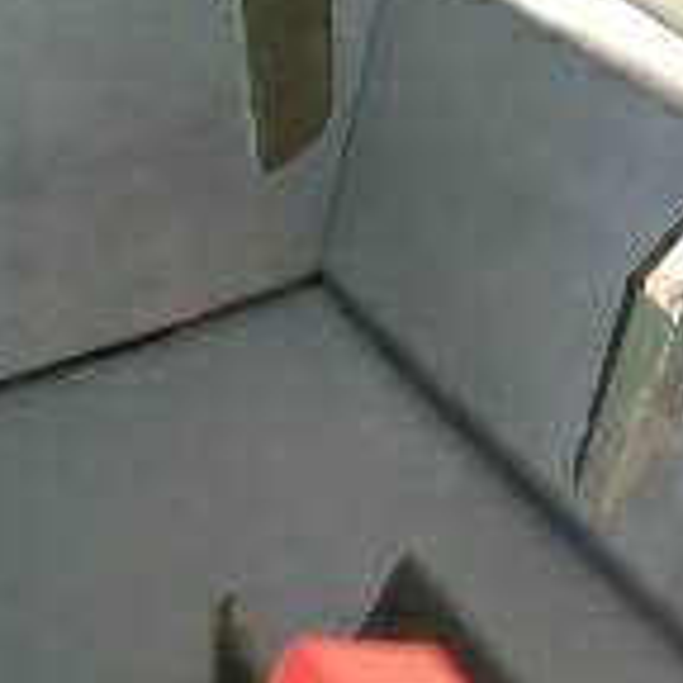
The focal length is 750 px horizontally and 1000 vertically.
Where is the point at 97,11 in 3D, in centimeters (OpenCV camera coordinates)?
(-14.4, -14.6, 46.2)

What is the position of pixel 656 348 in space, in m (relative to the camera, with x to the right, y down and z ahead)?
(0.046, 0.001, 0.107)

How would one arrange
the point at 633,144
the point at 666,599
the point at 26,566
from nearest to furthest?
the point at 26,566, the point at 666,599, the point at 633,144

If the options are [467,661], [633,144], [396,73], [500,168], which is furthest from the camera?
[396,73]

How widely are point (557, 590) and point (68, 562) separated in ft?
0.801

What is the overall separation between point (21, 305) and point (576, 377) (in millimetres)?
314

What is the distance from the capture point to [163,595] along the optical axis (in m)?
0.339

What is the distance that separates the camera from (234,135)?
0.506m

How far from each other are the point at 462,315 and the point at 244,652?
27.2cm

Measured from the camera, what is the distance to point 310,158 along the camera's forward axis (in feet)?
1.778

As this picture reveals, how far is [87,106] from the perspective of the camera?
0.451 m

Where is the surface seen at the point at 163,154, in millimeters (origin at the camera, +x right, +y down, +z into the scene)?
(-109, -86, 475)

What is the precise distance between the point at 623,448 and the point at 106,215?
0.384 meters

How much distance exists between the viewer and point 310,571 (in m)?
0.363

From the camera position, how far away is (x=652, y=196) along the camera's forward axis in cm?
44.8

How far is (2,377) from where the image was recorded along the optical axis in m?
0.405

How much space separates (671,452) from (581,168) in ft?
0.504

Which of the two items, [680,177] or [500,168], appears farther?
[500,168]

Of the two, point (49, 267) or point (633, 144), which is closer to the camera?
point (49, 267)

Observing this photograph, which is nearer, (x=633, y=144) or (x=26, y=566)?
(x=26, y=566)

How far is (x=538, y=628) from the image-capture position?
0.362m

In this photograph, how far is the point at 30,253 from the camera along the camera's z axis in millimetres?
421

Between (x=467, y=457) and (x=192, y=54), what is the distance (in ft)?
0.856
